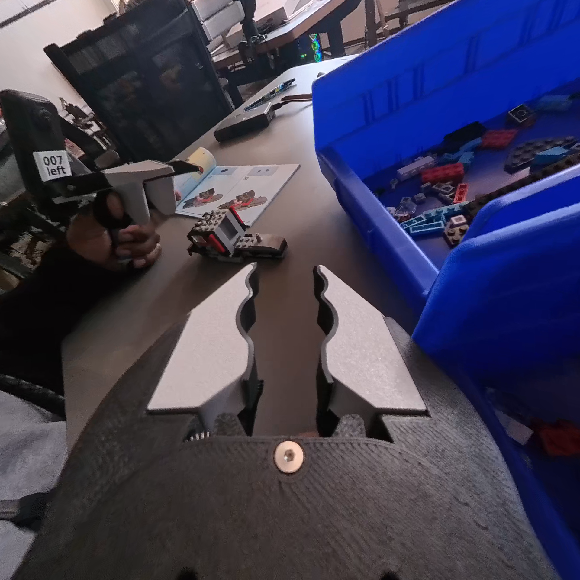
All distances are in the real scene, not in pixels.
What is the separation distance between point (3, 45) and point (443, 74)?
7.199m

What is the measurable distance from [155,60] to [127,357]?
3.271 feet

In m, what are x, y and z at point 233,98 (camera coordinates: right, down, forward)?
(-0.391, -1.322, 1.681)

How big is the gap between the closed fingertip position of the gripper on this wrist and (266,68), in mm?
1398

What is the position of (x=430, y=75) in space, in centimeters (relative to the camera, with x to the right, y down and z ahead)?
(12.5, -19.2, 21.8)

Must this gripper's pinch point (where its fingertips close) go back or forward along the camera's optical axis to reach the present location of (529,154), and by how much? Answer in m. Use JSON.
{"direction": "forward", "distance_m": 0.046}

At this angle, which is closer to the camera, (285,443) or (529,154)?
(285,443)

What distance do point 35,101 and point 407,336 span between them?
402mm

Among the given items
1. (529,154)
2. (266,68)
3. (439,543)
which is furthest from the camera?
(266,68)

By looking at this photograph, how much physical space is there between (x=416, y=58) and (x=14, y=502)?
46.2 cm

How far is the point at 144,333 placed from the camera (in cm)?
26.3

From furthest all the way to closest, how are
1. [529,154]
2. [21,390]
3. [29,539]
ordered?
[21,390], [529,154], [29,539]

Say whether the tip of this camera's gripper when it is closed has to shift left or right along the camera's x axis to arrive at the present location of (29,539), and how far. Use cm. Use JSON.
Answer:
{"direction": "left", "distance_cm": 17.5}

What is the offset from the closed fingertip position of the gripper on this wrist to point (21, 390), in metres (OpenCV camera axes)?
(-0.275, 0.118, 0.097)

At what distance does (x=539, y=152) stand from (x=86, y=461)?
1.045 feet

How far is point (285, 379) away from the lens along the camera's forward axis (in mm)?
176

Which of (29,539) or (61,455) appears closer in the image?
(29,539)

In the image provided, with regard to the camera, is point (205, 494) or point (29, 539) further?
point (29, 539)

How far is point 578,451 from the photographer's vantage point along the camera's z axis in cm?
10.2

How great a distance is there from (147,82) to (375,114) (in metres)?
0.947

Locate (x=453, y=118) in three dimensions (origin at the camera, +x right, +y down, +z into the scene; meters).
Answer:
(0.164, -0.171, 0.243)

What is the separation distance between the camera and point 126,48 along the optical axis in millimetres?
724

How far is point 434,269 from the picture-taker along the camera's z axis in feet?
0.410

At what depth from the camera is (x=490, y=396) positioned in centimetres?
12.1

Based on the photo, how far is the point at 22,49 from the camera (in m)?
4.123

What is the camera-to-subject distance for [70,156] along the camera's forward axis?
52.56 inches

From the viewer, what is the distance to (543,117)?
0.223 meters
